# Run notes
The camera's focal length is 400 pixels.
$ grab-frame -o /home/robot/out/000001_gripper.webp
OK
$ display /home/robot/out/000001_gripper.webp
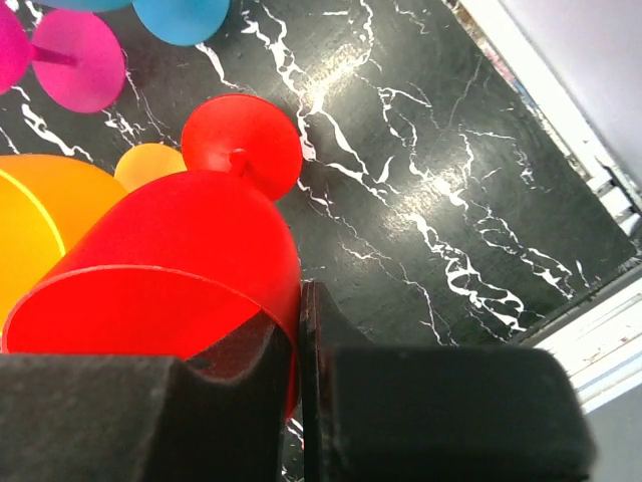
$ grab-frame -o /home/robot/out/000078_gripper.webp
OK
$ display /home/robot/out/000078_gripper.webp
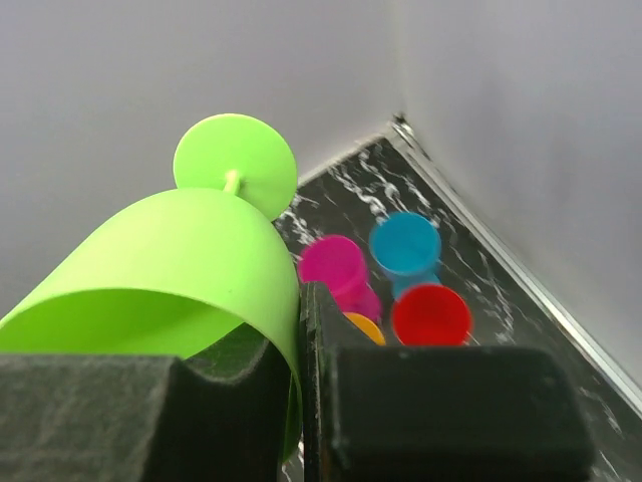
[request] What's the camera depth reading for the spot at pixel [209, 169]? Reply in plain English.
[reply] Close to 23.3 cm.
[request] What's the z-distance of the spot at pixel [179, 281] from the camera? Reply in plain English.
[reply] It's about 8.3 cm away.
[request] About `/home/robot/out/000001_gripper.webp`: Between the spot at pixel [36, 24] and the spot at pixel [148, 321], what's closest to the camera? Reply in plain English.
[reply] The spot at pixel [148, 321], it seems.
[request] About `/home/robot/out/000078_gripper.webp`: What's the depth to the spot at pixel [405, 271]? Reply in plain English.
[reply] The spot at pixel [405, 271] sits about 50.6 cm away.
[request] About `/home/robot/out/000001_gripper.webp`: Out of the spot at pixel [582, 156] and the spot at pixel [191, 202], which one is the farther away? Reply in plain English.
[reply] The spot at pixel [582, 156], I'd say.
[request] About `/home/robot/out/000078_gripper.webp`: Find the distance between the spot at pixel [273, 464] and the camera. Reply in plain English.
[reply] Depth: 9.9 cm.
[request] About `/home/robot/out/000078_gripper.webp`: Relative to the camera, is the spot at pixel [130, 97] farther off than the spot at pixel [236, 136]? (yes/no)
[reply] yes
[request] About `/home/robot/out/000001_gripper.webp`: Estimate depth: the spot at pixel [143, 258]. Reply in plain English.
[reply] Looks like 9.0 cm.
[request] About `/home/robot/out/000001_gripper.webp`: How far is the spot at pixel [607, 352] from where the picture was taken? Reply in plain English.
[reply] 34.5 cm or so.
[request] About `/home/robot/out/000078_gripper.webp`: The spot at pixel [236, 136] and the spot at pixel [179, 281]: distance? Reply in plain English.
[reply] About 15.9 cm apart.
